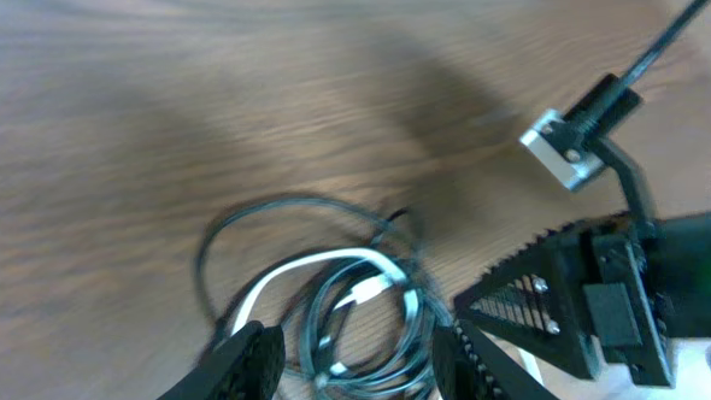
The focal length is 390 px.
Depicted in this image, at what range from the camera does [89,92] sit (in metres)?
0.295

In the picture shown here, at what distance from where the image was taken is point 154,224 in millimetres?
278

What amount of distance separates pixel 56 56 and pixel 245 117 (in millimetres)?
143

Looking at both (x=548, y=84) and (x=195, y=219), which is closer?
(x=195, y=219)

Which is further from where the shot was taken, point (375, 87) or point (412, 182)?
point (375, 87)

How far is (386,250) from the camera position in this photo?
0.331 metres

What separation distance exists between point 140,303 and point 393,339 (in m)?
0.184

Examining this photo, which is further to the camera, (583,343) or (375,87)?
(375,87)

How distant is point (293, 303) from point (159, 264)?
97mm

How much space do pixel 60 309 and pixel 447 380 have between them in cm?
26.6

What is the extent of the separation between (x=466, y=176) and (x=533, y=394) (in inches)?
13.42

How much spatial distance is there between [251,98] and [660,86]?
23.60 inches

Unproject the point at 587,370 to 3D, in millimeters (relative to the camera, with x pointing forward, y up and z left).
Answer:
(169, -75, -103)

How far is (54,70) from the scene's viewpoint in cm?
29.2

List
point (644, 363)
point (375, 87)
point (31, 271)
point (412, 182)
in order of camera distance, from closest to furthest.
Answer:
point (644, 363) < point (31, 271) < point (412, 182) < point (375, 87)

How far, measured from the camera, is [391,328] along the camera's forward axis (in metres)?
0.308

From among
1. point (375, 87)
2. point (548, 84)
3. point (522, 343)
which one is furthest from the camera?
point (548, 84)

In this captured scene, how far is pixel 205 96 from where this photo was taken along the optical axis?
0.325 metres

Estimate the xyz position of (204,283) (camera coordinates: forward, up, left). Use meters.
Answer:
(0.275, -0.059, 0.106)

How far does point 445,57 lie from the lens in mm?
437

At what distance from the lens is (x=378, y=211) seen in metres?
0.341

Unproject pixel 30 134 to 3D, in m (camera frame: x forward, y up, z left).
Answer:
(0.271, 0.045, 0.224)

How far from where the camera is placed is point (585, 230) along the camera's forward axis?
0.179 metres
